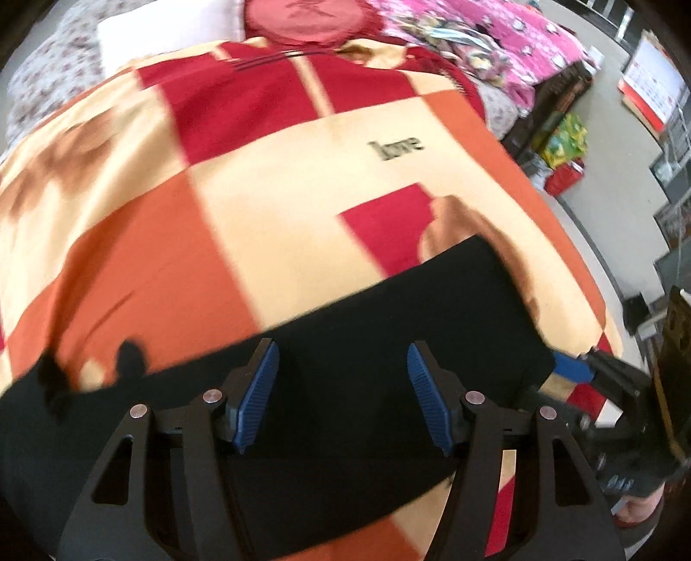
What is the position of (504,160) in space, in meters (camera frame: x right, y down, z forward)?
(0.199, -0.150, 0.256)

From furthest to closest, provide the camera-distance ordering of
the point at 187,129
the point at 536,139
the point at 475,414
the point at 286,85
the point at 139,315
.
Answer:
the point at 536,139 > the point at 286,85 > the point at 187,129 > the point at 139,315 > the point at 475,414

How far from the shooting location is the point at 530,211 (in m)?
0.228

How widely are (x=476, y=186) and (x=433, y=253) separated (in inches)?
4.25

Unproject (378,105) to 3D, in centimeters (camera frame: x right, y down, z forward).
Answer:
(3.9, -18.7, 23.5)

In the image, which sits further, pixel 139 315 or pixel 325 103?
pixel 325 103

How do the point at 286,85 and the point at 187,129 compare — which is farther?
the point at 286,85

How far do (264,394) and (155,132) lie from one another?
0.208 meters

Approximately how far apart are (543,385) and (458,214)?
0.538 feet

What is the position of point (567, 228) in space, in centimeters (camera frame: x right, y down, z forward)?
(145.3, -34.8, 123.0)

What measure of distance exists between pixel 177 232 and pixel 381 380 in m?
0.162

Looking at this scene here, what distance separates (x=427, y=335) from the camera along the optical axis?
0.140m

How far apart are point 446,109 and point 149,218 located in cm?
33.4

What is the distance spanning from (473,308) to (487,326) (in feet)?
0.047

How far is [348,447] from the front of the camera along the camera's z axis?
4.58 inches

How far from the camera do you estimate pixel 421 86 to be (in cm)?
25.1

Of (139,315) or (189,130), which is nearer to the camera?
(139,315)

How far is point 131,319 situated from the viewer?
0.129m

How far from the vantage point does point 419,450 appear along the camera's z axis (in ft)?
0.390

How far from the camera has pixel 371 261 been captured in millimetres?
177

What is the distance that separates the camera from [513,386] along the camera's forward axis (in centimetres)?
13.1

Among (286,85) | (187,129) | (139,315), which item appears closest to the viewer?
(139,315)

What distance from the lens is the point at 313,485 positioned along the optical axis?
0.352ft
